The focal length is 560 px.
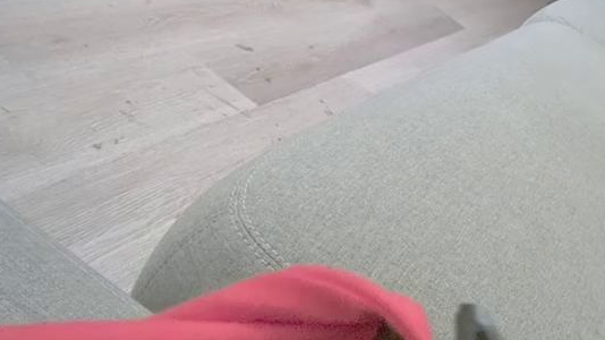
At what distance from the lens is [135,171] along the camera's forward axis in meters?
0.886

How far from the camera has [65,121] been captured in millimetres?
919

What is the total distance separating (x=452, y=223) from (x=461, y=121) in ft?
0.580

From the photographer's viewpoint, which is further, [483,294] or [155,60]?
[155,60]

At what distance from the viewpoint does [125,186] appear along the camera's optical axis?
859 millimetres

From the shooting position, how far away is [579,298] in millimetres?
395

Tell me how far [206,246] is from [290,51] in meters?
1.018

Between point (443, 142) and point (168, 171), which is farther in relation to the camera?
point (168, 171)

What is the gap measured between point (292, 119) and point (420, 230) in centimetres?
76.9

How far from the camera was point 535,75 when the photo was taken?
0.778 metres

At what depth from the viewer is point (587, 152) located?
61.2 cm

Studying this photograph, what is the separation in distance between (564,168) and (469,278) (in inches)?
9.65

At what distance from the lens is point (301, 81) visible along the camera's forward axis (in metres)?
1.273

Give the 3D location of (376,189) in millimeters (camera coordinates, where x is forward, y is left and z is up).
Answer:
(422, -55, -14)

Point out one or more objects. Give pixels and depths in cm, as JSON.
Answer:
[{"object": "grey seat", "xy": [562, 198], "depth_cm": 49.9}]

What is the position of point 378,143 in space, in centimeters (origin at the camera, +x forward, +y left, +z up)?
(48.0, -6.4, 2.3)

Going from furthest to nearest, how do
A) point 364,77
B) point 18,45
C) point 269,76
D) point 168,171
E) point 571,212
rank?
point 364,77 > point 269,76 > point 18,45 > point 168,171 > point 571,212

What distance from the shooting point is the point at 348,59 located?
1450 millimetres
